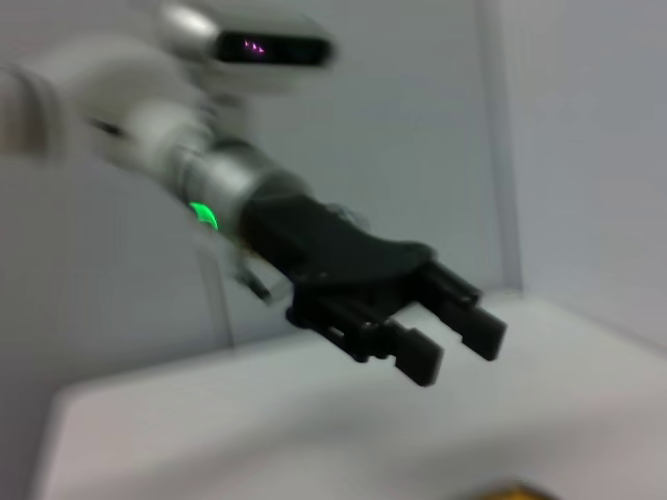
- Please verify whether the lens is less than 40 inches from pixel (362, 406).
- yes
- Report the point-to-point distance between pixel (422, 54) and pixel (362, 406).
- approximately 16.4 inches
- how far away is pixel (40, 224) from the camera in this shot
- approximately 27.3 inches
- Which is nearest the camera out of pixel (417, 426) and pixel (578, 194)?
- pixel (417, 426)
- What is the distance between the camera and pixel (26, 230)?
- approximately 27.2 inches
